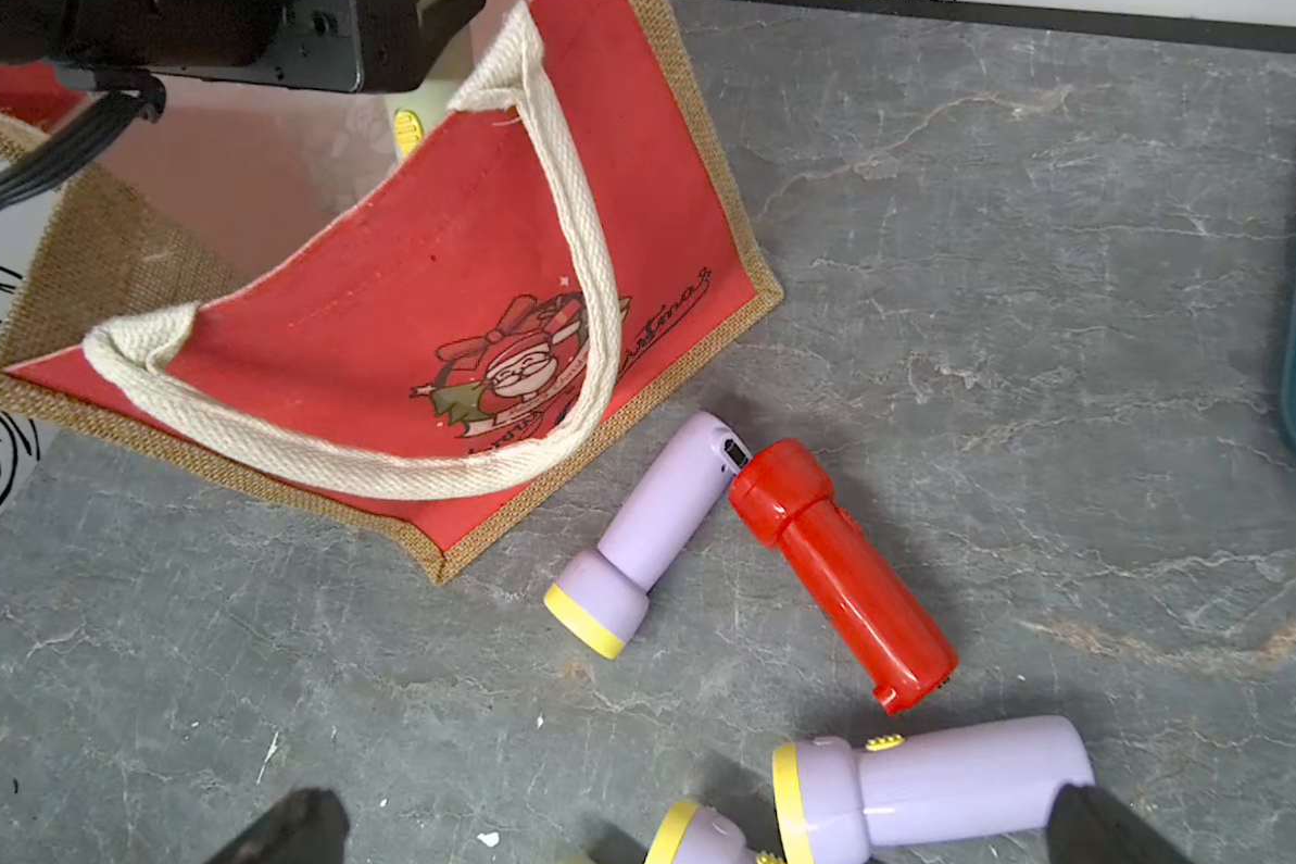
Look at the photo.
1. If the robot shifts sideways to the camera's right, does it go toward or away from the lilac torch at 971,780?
Toward.
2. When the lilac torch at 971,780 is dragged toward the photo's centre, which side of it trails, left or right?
Right.
